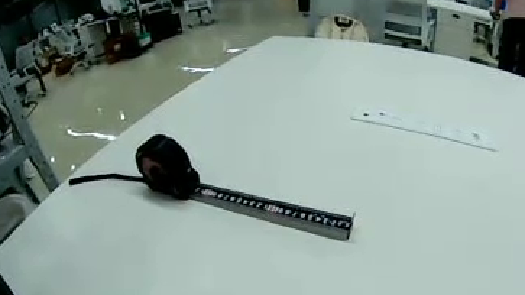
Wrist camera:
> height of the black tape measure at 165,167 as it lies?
About 81 millimeters.
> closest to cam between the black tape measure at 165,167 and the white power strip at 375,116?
The black tape measure.
